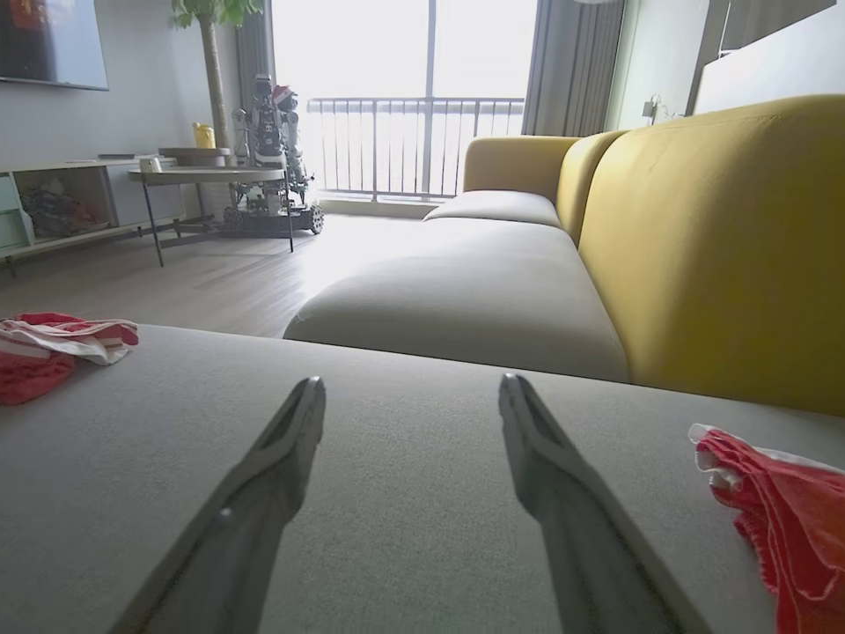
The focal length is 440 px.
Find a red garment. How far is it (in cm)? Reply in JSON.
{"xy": [3, 362], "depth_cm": 39.3}
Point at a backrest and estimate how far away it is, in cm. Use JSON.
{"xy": [775, 247], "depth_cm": 44.0}
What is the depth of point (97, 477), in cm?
30.4
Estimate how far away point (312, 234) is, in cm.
295.9
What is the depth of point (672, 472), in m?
0.315
